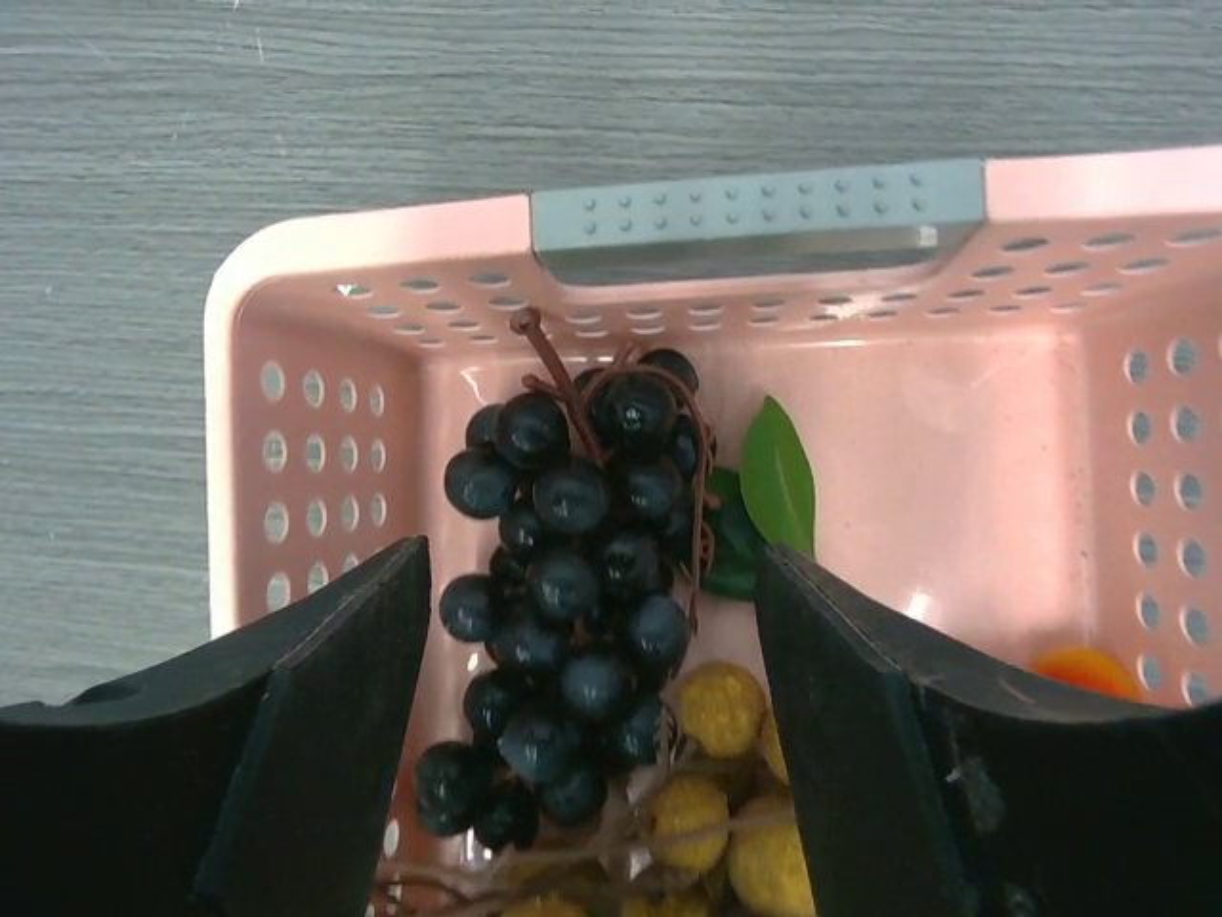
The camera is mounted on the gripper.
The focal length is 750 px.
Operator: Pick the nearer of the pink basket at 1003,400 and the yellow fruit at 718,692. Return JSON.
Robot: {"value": "yellow fruit"}
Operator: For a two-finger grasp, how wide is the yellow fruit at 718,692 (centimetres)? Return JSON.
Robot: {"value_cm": 2.0}
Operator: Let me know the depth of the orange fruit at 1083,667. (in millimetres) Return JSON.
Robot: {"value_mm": 186}
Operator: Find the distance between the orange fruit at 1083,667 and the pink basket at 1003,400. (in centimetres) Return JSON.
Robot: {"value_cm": 7.1}
